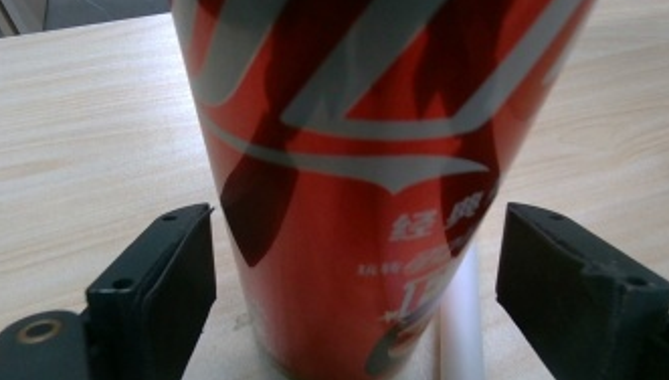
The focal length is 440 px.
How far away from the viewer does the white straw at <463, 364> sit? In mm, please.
129

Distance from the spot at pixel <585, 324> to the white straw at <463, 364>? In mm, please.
65

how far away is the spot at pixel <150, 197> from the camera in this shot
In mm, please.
170

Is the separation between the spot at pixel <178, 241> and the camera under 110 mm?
Yes

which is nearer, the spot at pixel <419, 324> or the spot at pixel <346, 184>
spot at pixel <346, 184>

